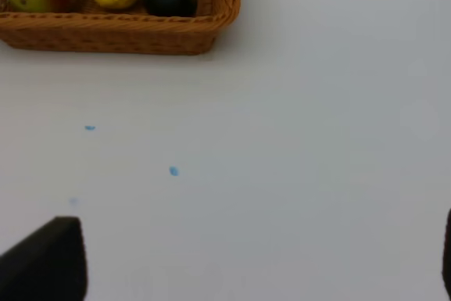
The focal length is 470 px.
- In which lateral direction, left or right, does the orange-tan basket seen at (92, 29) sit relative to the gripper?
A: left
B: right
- A: left
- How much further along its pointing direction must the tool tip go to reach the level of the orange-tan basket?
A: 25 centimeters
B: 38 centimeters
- B: 38 centimeters
